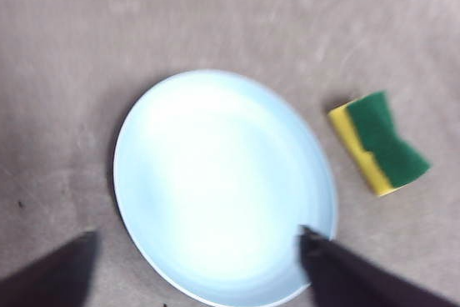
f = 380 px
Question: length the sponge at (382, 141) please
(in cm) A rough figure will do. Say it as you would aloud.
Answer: ten centimetres

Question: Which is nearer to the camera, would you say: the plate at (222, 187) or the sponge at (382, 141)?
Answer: the plate

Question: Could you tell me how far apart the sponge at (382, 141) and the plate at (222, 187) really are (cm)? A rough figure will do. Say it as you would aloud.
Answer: nineteen centimetres

